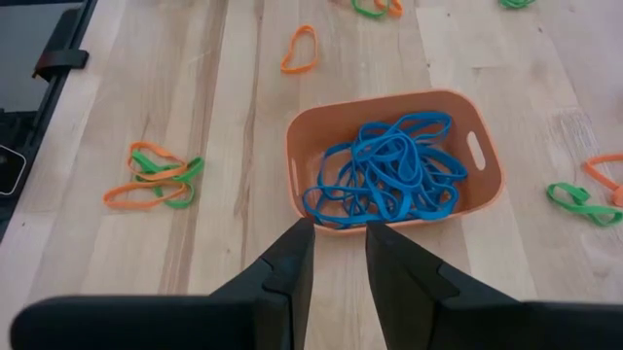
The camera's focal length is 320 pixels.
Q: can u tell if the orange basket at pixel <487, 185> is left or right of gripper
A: Going by the photo, right.
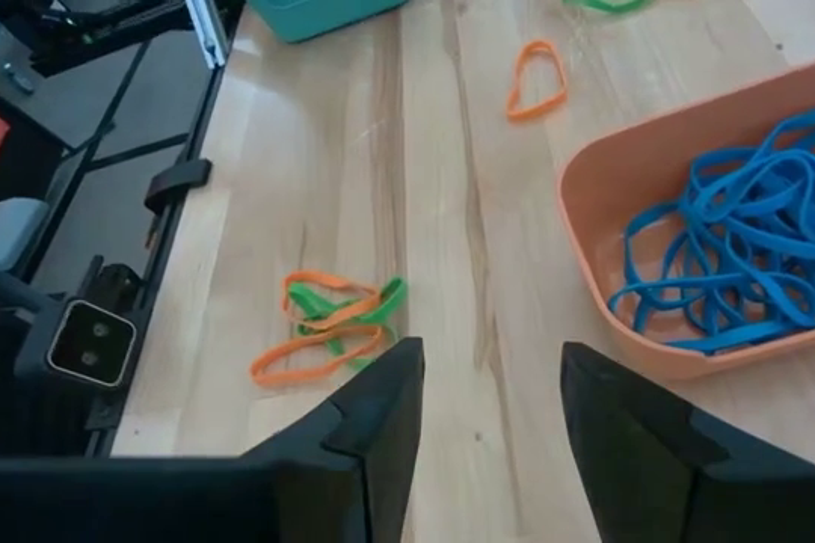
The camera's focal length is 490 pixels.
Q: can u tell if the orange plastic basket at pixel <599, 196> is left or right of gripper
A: Going by the photo, right.
